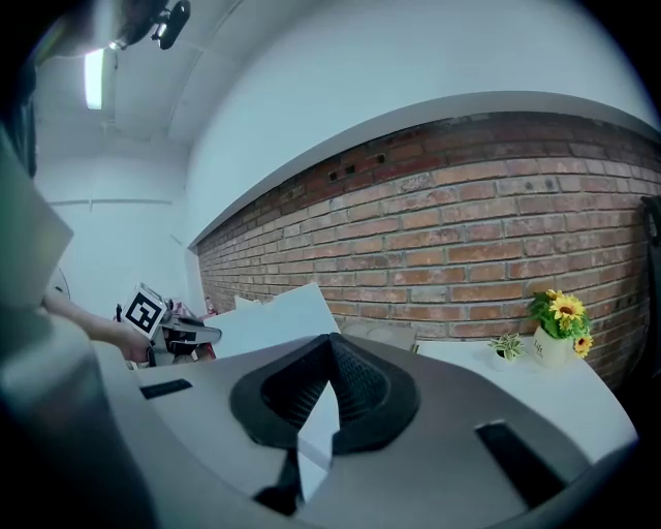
Q1. Looking at this photo, what's the depth of the point at [218, 296], in cm?
A1. ~141.0 centimetres.

Q2. Looking at this photo, what's the depth of the point at [343, 290], in cm?
A2. ~58.8 centimetres.

Q3. Looking at this photo, what's the depth of the point at [406, 301], in cm?
A3. ~46.4 centimetres.

Q4. Looking at this photo, what's the depth of the point at [387, 176], in cm?
A4. ~45.6 centimetres.

Q5. Looking at this photo, what's the depth of the point at [380, 302], in cm?
A5. ~51.5 centimetres.

